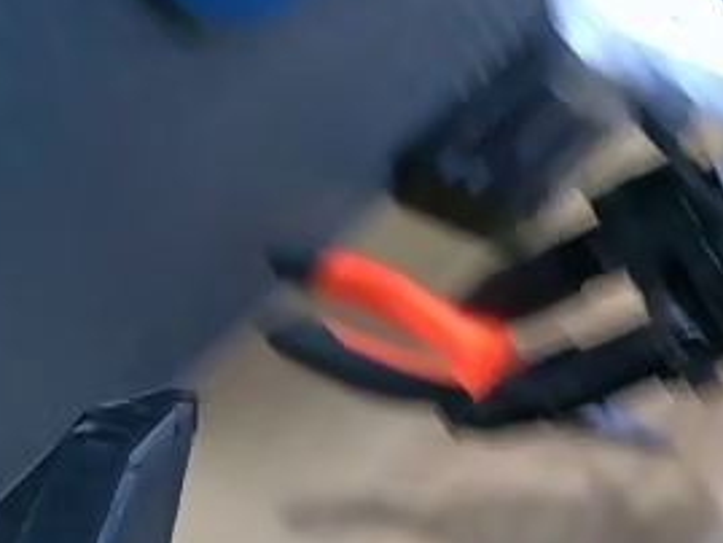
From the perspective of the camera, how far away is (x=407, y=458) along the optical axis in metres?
0.468

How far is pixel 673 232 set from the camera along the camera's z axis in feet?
1.119

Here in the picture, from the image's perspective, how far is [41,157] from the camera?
1.201 ft

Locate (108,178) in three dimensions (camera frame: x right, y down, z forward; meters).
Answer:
(-0.092, -0.032, 0.398)

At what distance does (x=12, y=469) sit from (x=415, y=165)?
0.290m

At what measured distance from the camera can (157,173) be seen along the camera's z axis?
421 millimetres

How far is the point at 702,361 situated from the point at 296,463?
0.198 m

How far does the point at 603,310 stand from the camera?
0.546 metres

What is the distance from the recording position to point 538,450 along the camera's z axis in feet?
1.530

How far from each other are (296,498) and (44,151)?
0.179 metres

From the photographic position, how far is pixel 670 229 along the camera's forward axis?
0.342 metres

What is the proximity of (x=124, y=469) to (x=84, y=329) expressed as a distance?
12.40 inches

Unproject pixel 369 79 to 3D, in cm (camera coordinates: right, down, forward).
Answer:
(0.4, -9.3, 54.1)

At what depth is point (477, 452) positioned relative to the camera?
1.533 ft

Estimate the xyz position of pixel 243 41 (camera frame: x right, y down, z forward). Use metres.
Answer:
(-0.047, -0.091, 0.443)

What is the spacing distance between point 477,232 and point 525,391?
24.5 cm

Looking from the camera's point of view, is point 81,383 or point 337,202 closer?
point 81,383

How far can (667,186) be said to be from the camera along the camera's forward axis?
0.342 metres

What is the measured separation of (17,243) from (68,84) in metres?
0.055

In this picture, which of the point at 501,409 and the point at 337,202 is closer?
the point at 501,409
